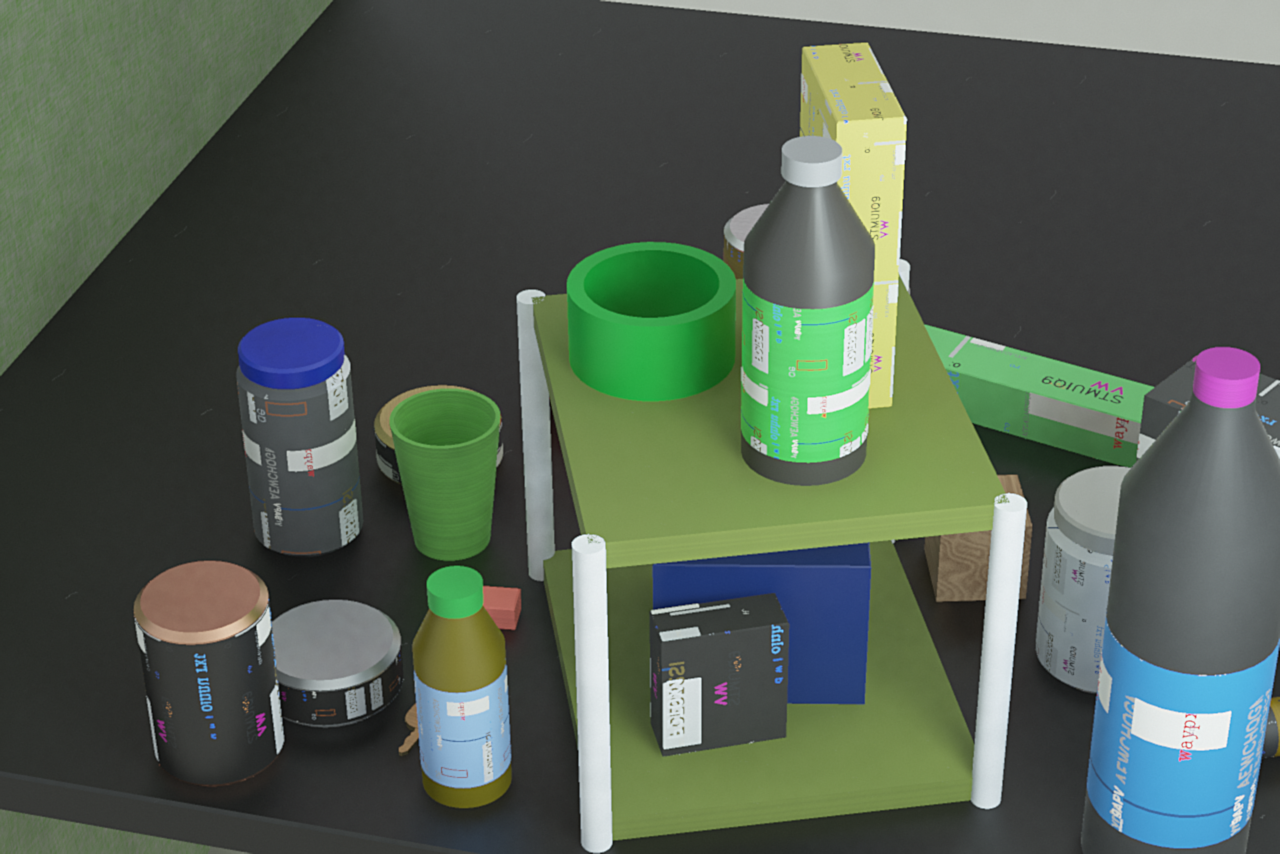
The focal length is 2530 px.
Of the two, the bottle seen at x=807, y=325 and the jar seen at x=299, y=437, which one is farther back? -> the jar
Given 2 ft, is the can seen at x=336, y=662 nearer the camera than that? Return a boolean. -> false
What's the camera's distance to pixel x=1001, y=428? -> approximately 5.7 ft
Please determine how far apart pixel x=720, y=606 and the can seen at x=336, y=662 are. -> approximately 0.8 ft
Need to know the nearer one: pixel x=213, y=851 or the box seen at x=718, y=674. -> the box seen at x=718, y=674
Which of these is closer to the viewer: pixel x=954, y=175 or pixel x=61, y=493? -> pixel x=61, y=493
